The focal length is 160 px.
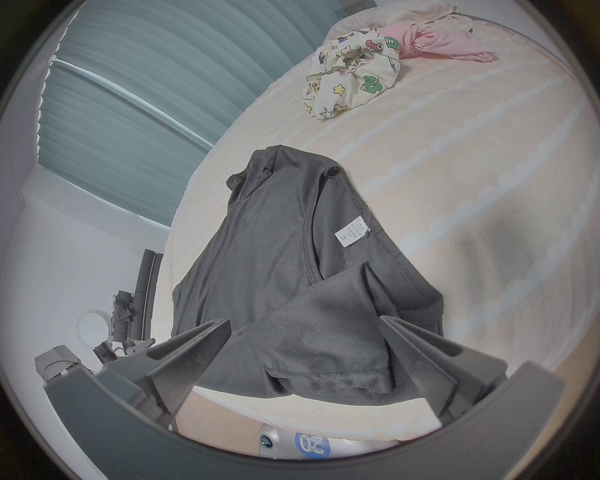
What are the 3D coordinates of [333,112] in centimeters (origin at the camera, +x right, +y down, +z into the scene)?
(5.9, -21.9, 23.2)

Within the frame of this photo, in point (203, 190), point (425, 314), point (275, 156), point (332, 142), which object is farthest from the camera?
point (203, 190)

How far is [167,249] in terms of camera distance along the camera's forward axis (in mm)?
845

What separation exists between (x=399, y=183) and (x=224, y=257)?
306 millimetres

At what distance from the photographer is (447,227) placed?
10.7cm

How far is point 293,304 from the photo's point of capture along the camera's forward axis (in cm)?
15.5

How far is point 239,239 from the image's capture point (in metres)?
0.28

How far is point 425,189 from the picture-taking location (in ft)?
0.42

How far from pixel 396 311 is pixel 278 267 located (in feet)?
0.46

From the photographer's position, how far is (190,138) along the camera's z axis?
1250 mm

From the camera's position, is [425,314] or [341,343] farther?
[341,343]

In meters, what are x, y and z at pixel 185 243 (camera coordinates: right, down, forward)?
(-0.454, 0.015, 0.567)

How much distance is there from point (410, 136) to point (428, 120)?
0.04m

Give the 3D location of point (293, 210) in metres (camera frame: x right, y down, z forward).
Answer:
(-0.009, -0.041, 0.222)

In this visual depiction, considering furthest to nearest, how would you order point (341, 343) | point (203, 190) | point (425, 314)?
point (203, 190) > point (341, 343) > point (425, 314)

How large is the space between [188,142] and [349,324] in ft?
6.40

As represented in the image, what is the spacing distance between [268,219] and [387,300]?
7.61 inches

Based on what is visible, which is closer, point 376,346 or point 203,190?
point 376,346

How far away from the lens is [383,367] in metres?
0.10

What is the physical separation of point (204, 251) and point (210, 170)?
1.940 ft

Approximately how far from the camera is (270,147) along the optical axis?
10.85 inches

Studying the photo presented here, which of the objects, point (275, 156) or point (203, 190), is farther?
point (203, 190)

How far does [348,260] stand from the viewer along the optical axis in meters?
0.15
